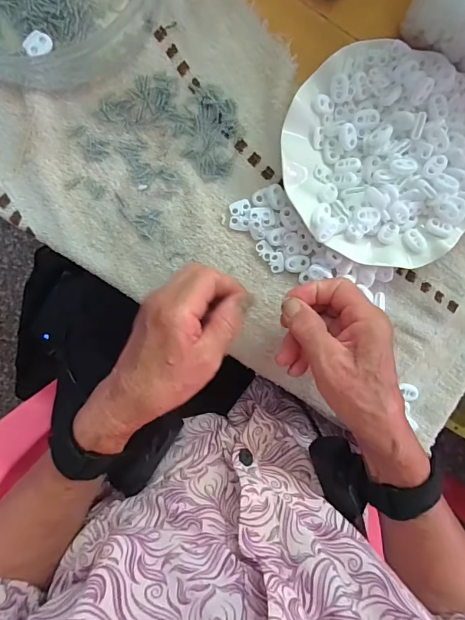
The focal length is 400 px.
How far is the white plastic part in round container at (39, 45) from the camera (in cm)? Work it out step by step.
Edge pixels: (22, 44), (53, 44)
Actual span ≈ 2.5 cm
Span in the image = 53 - 22 = 31 px
Distance = focal length * actual span / span in the image = 400 * 2.5 / 31 = 32.3 cm
